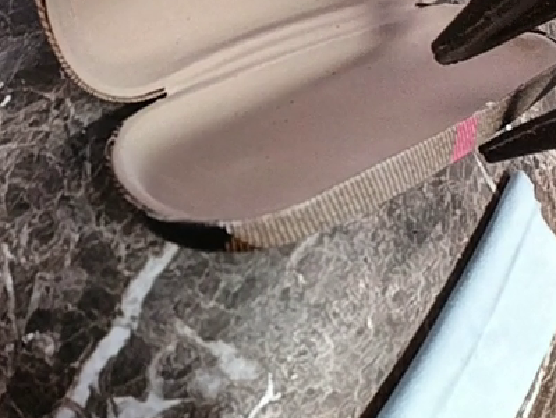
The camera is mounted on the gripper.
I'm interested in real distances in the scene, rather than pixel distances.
As the crow flies, point (356, 170) to point (190, 98) is 2.2 in.
The distance from the camera to point (194, 180) comes out to 4.1 in.
From where the picture was taken, point (356, 170) is about 3.5 in away.
In the real scene, point (293, 133) and point (491, 247) are separated by 4.0 in, point to point.
From the viewpoint of this photo, point (190, 98) is 4.9 in away.
As for point (491, 247) and point (425, 162), the farther away is point (491, 247).
The depth of point (360, 257) is 5.9 in.
